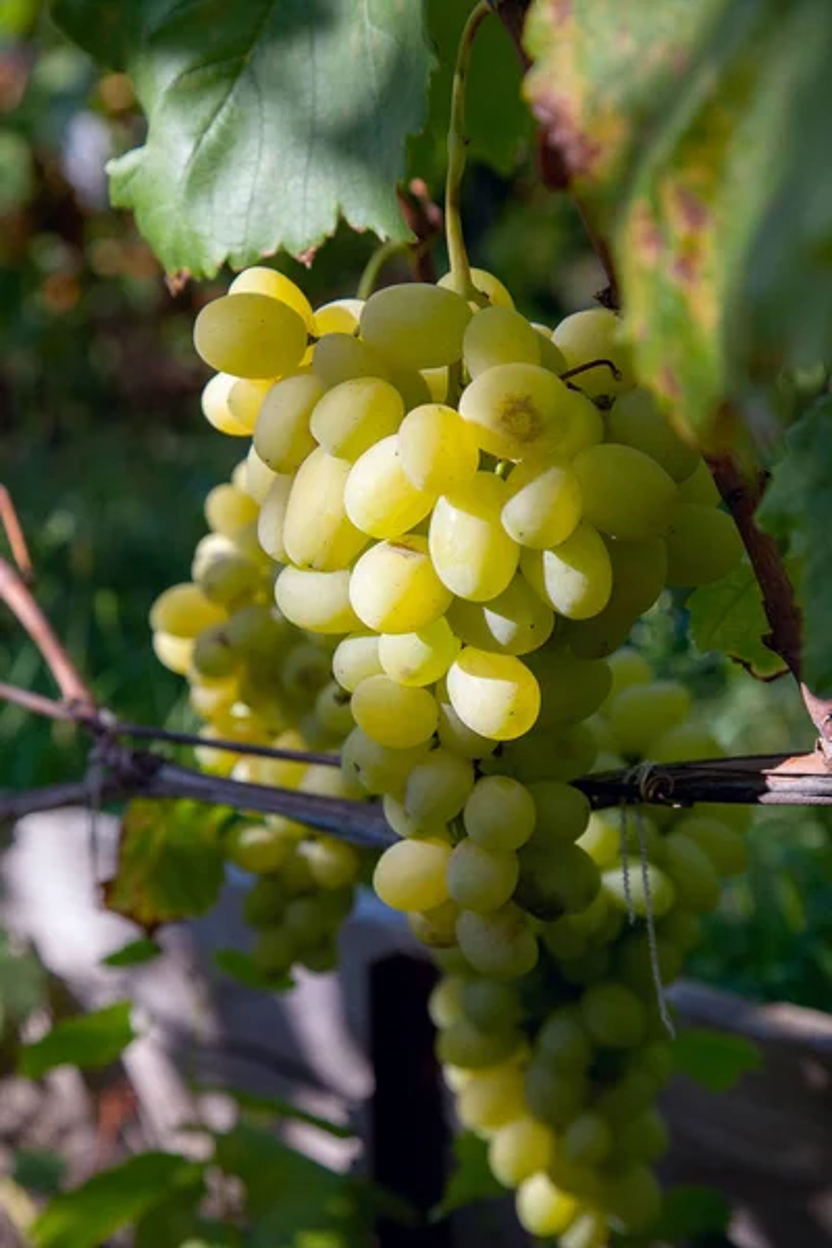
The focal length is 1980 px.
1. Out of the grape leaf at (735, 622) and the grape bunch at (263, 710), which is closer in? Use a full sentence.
Of the grape leaf at (735, 622) and the grape bunch at (263, 710), the one in front from the camera's view is the grape leaf.
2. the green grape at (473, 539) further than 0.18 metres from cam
yep
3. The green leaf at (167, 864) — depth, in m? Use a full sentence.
The depth of the green leaf at (167, 864) is 0.578 metres.
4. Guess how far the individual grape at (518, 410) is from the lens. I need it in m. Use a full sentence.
The individual grape at (518, 410) has a depth from the camera of 0.367 metres.
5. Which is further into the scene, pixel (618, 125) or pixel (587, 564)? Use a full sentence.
Given pixel (618, 125) and pixel (587, 564), the farther one from the lens is pixel (587, 564).
